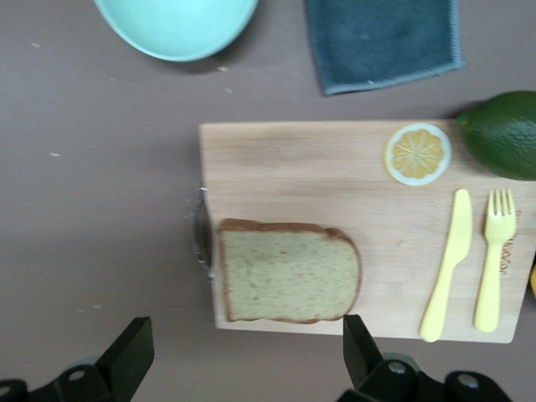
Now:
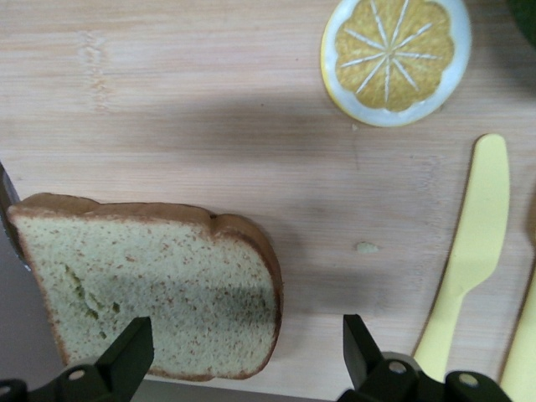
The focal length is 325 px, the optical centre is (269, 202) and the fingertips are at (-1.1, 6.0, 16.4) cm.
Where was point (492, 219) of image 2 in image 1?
[465, 228]
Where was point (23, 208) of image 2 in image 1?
[228, 226]
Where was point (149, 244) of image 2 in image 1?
[295, 244]
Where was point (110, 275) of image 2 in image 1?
[270, 261]
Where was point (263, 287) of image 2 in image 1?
[353, 265]
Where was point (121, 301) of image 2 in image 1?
[272, 276]
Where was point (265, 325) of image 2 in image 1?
[353, 286]
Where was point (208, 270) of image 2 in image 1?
[325, 256]
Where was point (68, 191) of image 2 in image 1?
[242, 217]
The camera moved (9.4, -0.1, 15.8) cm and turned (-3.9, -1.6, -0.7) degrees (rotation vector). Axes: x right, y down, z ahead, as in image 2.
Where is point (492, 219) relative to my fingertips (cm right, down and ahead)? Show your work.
Match in image 1: (465, 228)
Lens distortion: small
Without the rotation = (465, 228) rotated by (3.9, 1.6, 0.7) degrees = (477, 209)
Shift in x = 477 - 492 = -15 px
Pixels from centre = 477 - 269 = 208 px
Depth = (focal length · move right - pixels from centre · move ahead) / shift = (325 · 9.4 - 208 · 15.8) / (-15) = (3055 - 3286.4) / (-15) = -231.4 / (-15) = 15.4 cm
Right of the camera = (x - centre x) · depth / focal length = (492 - 269) · 15.4 / 325 = 10.6 cm
Down from the camera = (y - centre y) · depth / focal length = (219 - 202) · 15.4 / 325 = 0.8 cm
From the fingertips = (right, down, depth) - fingertips = (10.6, 0.8, 15.4) - (-1.1, 6.0, 16.4) = (11.7, -5.2, -1.0) cm
If I closed now, would that point be between the fingertips? no
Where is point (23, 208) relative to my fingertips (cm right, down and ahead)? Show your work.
Match in image 1: (228, 226)
Lens distortion: small
Without the rotation = (228, 226) rotated by (3.9, 1.6, 0.7) degrees = (237, 203)
Shift in x = 237 - 23 = 214 px
Pixels from centre = 237 - 269 = -32 px
Depth = (focal length · move right - pixels from centre · move ahead) / shift = (325 · 9.4 - (-32) · 15.8) / 214 = (3055 - (-505.6)) / 214 = 3560.6 / 214 = 16.6 cm
Right of the camera ≈ -12.7 cm
Down from the camera ≈ 0.3 cm
From the fingertips = (right, down, depth) - fingertips = (-12.7, 0.3, 16.6) - (-1.1, 6.0, 16.4) = (-11.6, -5.7, 0.2) cm
If I closed now, would that point be between the fingertips? no
